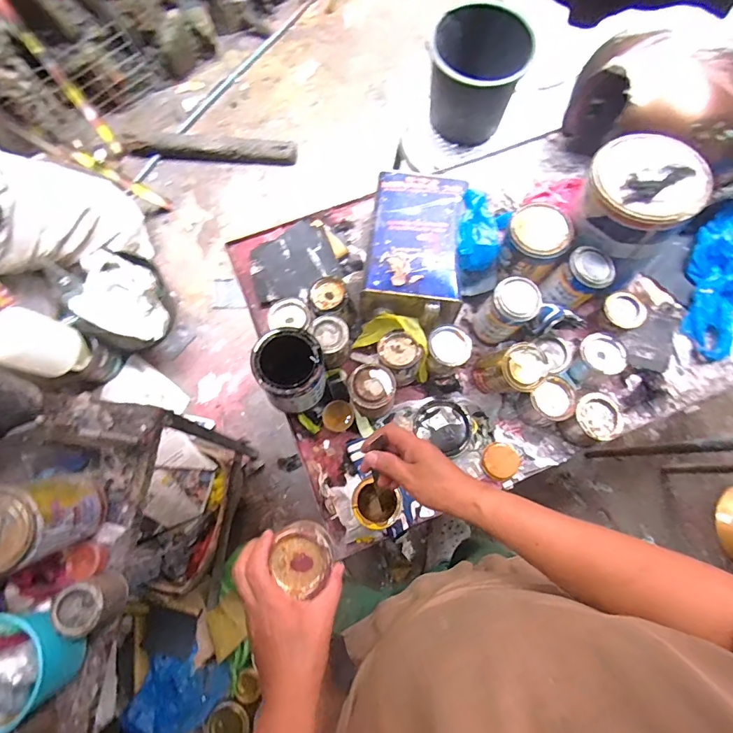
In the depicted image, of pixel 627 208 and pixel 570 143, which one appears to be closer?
pixel 627 208

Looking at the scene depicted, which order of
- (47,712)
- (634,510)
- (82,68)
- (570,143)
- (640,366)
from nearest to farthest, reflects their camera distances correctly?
(47,712) < (640,366) < (570,143) < (634,510) < (82,68)

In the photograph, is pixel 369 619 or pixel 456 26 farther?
pixel 456 26

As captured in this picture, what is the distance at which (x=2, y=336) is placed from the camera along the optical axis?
3.738 ft

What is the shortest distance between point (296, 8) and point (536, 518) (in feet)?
7.29

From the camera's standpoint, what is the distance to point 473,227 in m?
0.73

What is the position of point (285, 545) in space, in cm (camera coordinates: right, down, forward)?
(-8.7, 19.3, 47.0)

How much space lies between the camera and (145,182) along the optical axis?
1.60m

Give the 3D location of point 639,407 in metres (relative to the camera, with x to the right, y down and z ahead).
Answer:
(0.473, 0.071, 0.755)

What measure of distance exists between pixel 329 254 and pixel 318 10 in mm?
1701

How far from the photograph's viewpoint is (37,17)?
141.6cm

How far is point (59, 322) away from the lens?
3.983 feet

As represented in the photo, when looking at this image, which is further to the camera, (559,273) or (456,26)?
(456,26)

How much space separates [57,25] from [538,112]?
159.6cm

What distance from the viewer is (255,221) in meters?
1.58

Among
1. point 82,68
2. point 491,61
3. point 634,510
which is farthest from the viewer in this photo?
point 82,68

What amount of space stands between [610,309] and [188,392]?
4.072 ft

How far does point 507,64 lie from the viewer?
3.237 ft

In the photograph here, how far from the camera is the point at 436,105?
3.779ft

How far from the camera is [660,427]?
1411 millimetres

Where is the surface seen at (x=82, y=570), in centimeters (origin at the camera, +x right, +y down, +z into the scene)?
(-42.0, 30.1, 64.5)

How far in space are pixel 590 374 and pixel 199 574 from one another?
3.345 ft

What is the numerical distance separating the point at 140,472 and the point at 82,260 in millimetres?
849
